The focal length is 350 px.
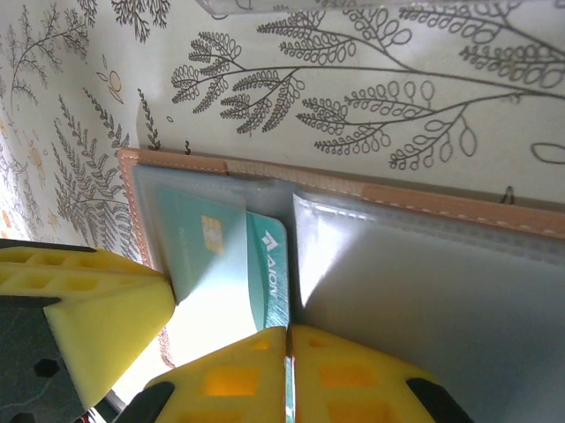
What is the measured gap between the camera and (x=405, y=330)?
74mm

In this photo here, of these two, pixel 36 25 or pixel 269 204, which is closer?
pixel 269 204

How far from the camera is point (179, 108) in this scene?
0.108m

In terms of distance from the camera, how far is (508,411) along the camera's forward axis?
66 millimetres

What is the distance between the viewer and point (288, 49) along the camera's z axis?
7.7cm

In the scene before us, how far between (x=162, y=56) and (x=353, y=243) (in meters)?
0.081

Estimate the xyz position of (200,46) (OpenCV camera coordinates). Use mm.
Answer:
(-23, -45, 93)

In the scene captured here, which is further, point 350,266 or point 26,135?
point 26,135

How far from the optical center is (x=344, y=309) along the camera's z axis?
0.083m

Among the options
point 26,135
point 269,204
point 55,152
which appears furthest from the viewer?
point 26,135

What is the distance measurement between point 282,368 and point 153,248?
8.2cm

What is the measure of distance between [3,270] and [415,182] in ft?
0.402

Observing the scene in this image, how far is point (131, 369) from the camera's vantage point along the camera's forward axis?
0.753ft

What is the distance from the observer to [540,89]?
5.2 centimetres

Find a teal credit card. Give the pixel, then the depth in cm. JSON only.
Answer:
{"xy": [234, 264], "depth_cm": 10.3}

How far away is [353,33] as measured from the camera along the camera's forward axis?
67 millimetres

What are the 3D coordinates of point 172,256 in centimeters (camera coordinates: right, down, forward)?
(-4.0, 1.6, 12.3)

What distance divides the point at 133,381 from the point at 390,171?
0.787 feet
